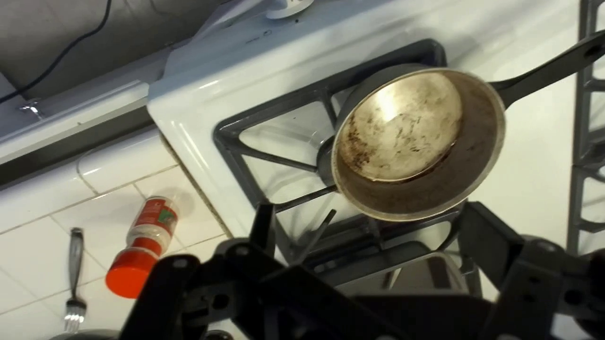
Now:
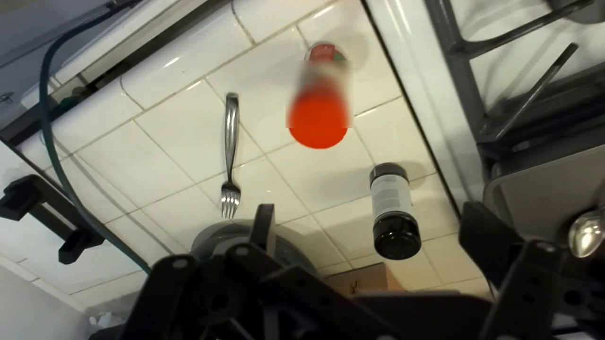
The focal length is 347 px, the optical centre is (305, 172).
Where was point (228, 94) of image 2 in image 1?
[72, 229]
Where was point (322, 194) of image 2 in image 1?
hidden
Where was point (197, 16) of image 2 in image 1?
[48, 162]
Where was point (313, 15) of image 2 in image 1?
[147, 178]
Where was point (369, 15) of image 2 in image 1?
[193, 181]
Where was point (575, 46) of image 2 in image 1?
[335, 211]
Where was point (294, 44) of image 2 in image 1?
[133, 196]
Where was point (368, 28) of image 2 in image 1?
[192, 189]
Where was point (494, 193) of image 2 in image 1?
hidden
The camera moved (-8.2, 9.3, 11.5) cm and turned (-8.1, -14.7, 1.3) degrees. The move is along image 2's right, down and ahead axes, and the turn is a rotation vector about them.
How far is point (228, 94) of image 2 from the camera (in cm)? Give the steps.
Same point in image 1: (72, 229)
Lens distortion: small
Without the rotation = (72, 229) rotated by (8.1, 14.7, -1.3) degrees = (187, 179)
Disparity in y = 179 - 94 = 85 px
Pixels from centre = 179 - 172 = 7 px
Depth = (focal length * move down - pixels from centre * move ahead) / disparity = (347 * 9.3 - 7 * 11.5) / 85 = (3227.1 - 80.5) / 85 = 3146.6 / 85 = 37.0 cm
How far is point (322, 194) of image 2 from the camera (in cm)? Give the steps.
Same point in image 1: hidden, so can't triangulate
Depth ≈ 44.6 cm
